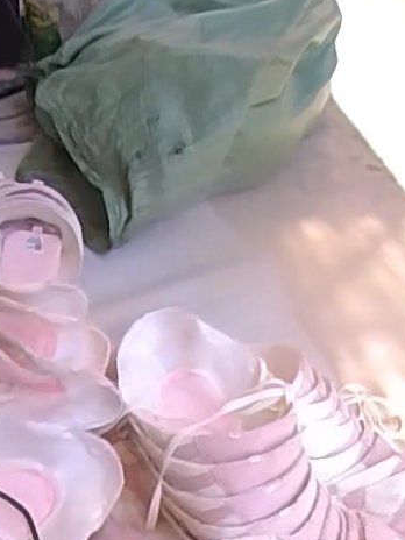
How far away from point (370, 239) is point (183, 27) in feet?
1.659

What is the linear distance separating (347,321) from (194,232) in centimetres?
33.3

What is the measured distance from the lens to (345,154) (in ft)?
4.862

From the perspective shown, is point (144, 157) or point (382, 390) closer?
point (382, 390)

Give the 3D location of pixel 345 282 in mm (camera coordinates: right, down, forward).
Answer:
(239, 20, 1136)

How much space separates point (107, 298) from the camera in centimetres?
110.4

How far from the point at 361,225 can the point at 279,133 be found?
0.779 ft

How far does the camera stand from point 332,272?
115.1cm

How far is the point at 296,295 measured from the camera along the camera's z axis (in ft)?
3.621

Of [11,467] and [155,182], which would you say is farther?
[155,182]

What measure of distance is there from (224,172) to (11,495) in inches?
27.66

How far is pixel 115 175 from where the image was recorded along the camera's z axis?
3.865 ft

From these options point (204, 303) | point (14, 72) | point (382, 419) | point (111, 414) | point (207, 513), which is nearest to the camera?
point (207, 513)

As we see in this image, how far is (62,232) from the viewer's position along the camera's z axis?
107.1cm

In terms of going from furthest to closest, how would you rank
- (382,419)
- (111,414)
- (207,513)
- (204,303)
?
(204,303) → (382,419) → (111,414) → (207,513)

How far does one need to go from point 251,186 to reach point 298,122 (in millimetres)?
158

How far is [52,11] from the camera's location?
153.4 cm

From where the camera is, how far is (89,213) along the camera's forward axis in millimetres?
1253

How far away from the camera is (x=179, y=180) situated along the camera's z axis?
45.41 inches

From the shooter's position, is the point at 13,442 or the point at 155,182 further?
the point at 155,182

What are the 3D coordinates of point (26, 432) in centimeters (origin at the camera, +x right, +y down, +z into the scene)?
(-16.6, 15.4, 65.0)

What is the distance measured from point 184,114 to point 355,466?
0.619 meters

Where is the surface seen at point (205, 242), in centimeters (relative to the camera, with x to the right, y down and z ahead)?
(0.6, -4.8, 121.0)
